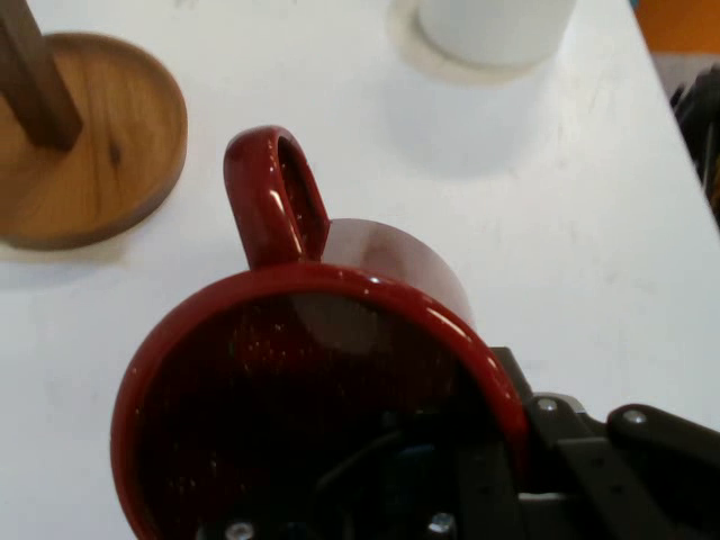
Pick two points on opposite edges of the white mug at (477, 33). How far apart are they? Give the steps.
Actual span ≈ 8.6 cm
Opposite edges: (425, 33), (563, 33)
Span in pixels = 563 - 425 = 138 px
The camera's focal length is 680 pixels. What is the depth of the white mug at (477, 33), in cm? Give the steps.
Depth = focal length * actual span / span in pixels = 680 * 8.6 / 138 = 42.4 cm
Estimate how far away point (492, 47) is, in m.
0.424
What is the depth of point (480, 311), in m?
0.358
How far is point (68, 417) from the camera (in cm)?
32.4
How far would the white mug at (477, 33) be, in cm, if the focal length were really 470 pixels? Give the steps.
Depth = focal length * actual span / span in pixels = 470 * 8.6 / 138 = 29.3 cm
